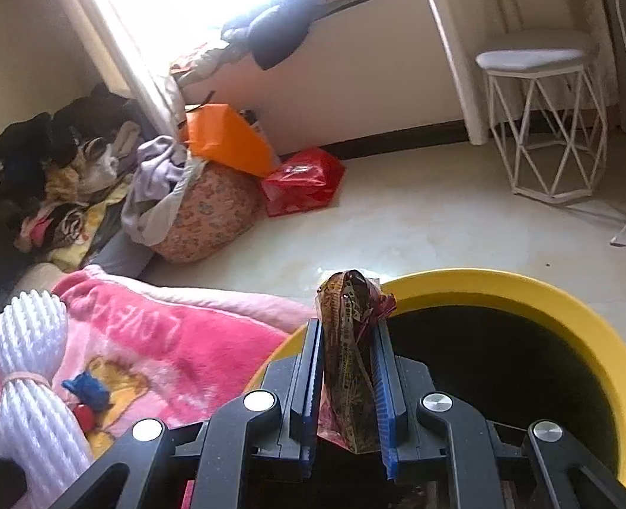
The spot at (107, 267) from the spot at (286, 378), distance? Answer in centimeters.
177.4 cm

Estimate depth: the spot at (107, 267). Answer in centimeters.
156.1 cm

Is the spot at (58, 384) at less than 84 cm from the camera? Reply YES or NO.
YES

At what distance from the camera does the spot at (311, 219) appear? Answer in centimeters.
140.6 cm

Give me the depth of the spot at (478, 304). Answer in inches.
9.0 in

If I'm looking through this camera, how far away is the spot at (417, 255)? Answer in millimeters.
1005 mm

